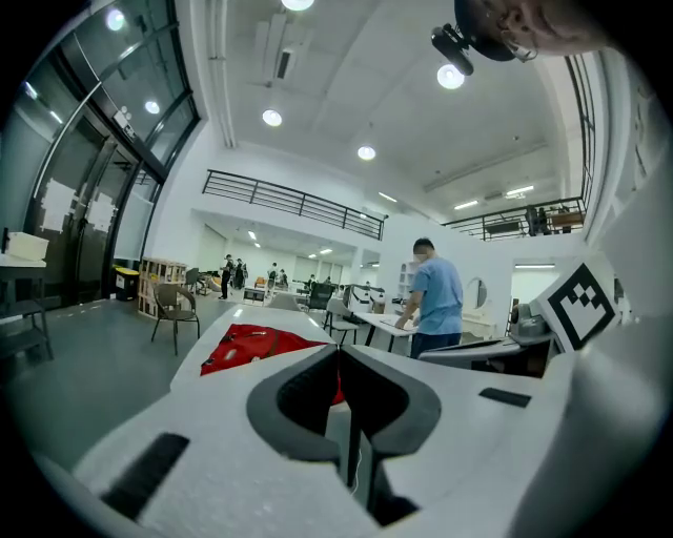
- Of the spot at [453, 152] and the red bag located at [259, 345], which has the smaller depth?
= red bag located at [259, 345]
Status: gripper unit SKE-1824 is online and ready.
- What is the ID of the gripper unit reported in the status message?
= SKE-1824
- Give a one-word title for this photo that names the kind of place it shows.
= Workshop
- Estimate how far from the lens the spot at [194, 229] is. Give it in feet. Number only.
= 12.4
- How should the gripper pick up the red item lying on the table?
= Pinch a raised fold and lift gently
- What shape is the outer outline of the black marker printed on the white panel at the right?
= A square, tilted like a diamond
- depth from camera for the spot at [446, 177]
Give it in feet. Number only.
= 16.6
